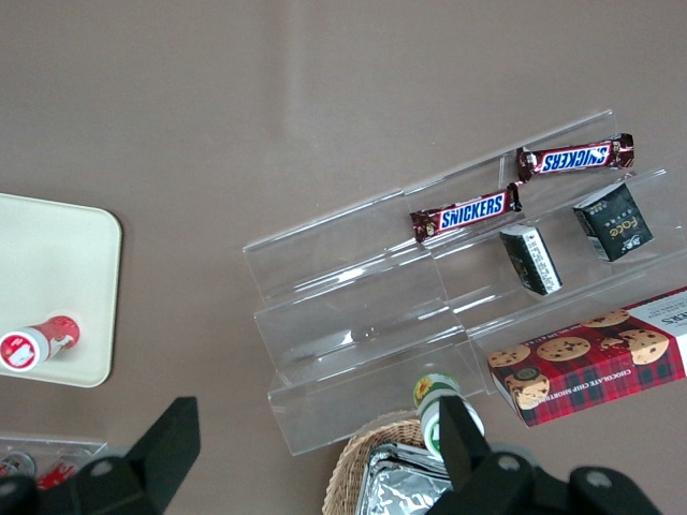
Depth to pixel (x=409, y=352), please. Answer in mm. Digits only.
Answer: 507
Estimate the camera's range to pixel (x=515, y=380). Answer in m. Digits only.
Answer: 0.412
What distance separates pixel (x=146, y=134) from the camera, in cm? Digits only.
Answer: 56.9
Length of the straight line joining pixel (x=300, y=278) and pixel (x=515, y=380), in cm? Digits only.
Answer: 30.3
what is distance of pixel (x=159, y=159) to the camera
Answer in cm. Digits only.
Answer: 57.3
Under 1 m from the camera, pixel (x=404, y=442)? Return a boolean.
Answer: true
